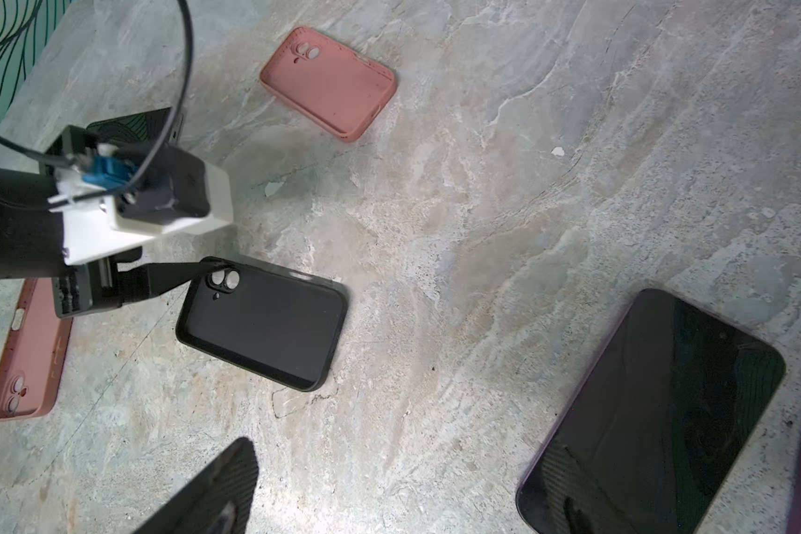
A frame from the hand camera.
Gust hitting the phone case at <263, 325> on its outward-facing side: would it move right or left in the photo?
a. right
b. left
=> a
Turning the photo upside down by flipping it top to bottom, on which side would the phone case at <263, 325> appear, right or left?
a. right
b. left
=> b
